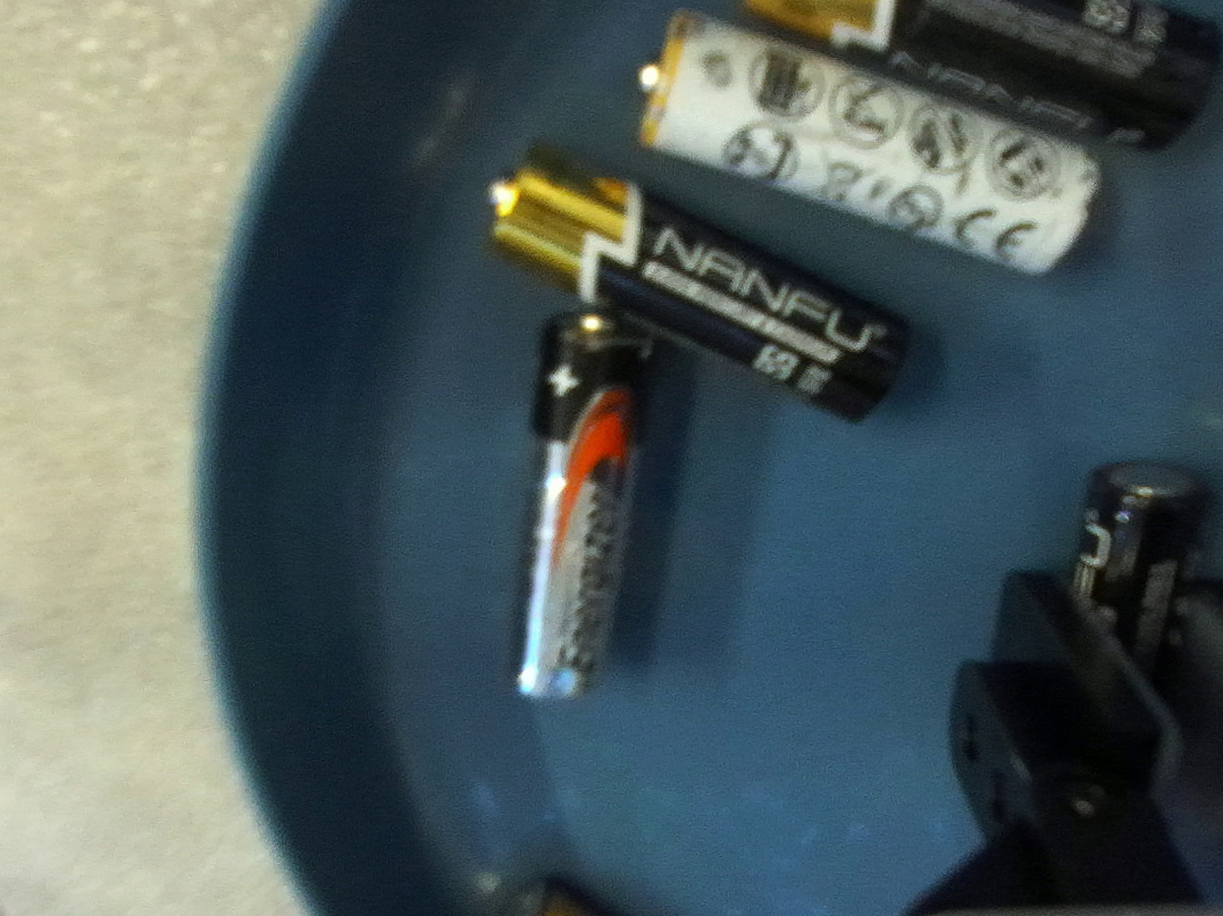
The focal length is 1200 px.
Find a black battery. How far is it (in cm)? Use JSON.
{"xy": [1147, 520], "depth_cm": 14.5}
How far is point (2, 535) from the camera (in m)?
0.169
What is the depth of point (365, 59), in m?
0.119
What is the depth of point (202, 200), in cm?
14.7
